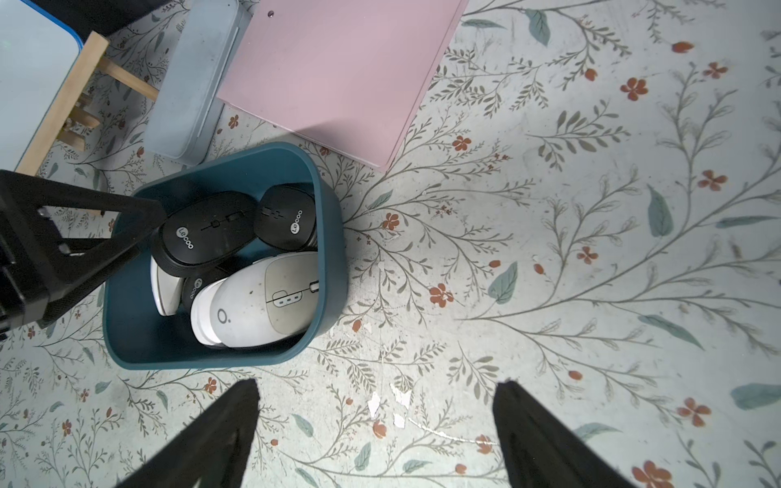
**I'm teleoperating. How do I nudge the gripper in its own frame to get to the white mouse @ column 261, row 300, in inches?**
3.5 inches left, 1.7 inches down, 4.1 inches forward

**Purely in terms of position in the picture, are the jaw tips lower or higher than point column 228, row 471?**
higher

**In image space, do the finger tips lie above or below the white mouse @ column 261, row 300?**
below

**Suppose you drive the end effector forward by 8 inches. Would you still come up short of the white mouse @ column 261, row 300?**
no

